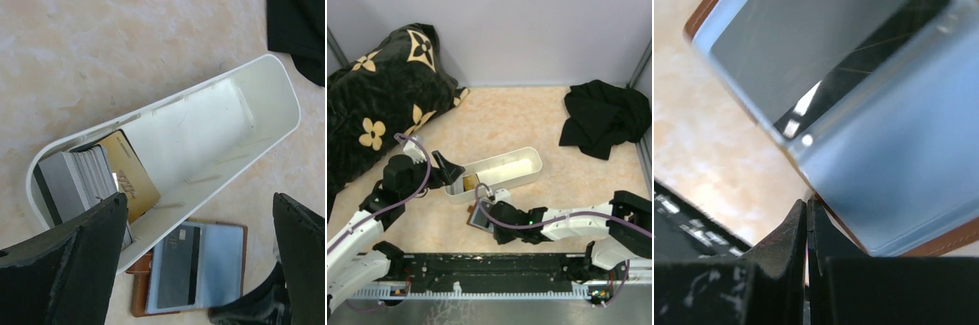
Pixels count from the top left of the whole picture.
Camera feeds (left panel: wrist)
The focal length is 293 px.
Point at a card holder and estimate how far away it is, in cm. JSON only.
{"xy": [219, 260], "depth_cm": 35.7}
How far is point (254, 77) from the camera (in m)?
0.41
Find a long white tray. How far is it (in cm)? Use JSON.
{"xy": [273, 74], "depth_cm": 39.6}
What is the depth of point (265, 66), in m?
0.40
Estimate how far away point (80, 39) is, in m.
0.30
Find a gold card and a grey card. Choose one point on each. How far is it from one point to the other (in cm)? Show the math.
Gold card: pixel (127, 173), depth ≈ 30.4 cm
Grey card: pixel (178, 268), depth ≈ 31.7 cm
Difference across the image ≈ 11.6 cm
Depth difference = 31.7 − 30.4 = 1.3 cm
Total distance = √(difference across the image² + depth difference²) = √(11.6² + 1.3²) = 11.7 cm
